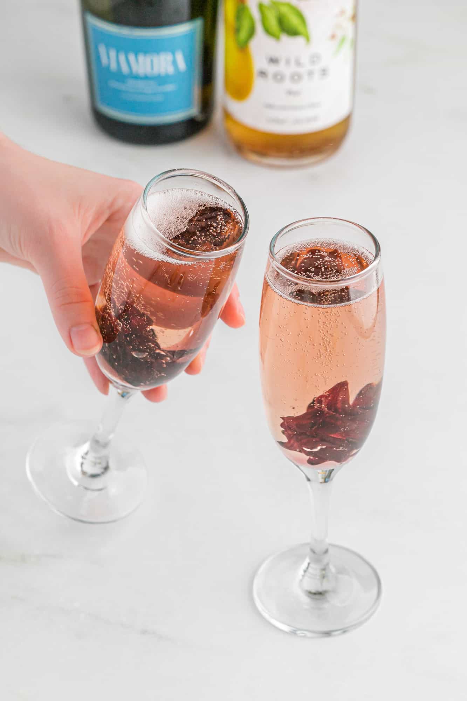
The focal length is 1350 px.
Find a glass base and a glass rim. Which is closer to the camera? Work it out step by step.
Glass base: pixel (316, 606), depth ≈ 68.5 cm
Glass rim: pixel (323, 282), depth ≈ 55.7 cm
Depths: 55.7 < 68.5
Closer to the camera: glass rim
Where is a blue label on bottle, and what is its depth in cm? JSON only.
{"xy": [146, 70], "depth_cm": 87.7}
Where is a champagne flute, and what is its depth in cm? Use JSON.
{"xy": [320, 408], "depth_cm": 58.9}
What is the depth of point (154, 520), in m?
0.713
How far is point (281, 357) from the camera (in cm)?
58.3
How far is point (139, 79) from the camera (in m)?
0.881
